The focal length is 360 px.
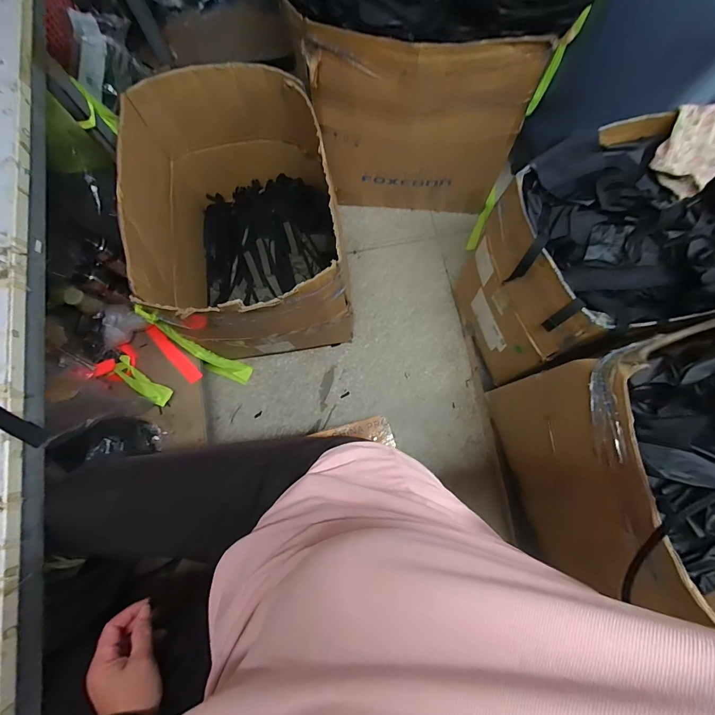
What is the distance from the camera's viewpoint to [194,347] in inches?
39.14

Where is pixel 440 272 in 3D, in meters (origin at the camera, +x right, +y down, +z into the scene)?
(0.288, -0.295, 1.236)

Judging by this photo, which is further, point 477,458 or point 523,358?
point 477,458

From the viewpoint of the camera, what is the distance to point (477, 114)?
0.94 meters

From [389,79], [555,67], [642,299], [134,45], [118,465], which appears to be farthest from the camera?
[134,45]

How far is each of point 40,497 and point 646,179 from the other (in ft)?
3.68

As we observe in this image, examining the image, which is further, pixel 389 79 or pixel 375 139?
pixel 375 139

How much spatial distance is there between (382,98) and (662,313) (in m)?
0.78

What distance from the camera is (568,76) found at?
2.995 ft

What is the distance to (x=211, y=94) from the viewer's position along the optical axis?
880 mm

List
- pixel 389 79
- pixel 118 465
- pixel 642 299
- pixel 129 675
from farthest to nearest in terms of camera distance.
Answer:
pixel 389 79 → pixel 642 299 → pixel 118 465 → pixel 129 675

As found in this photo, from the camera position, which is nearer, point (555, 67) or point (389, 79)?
point (389, 79)

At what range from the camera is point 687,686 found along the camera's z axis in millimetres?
110

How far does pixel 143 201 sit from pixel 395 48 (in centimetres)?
65.4

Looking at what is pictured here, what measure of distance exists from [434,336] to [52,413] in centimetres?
104.6

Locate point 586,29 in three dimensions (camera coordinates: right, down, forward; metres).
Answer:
(0.547, -0.784, 0.852)

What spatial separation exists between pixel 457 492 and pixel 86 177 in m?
1.28

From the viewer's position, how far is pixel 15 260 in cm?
47.2

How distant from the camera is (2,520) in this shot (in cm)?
39.2

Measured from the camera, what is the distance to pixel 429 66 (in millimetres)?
782

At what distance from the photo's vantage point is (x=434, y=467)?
1.09 meters

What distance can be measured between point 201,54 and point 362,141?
884mm

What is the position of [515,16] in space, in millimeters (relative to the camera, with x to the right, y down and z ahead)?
(321, -692, 722)
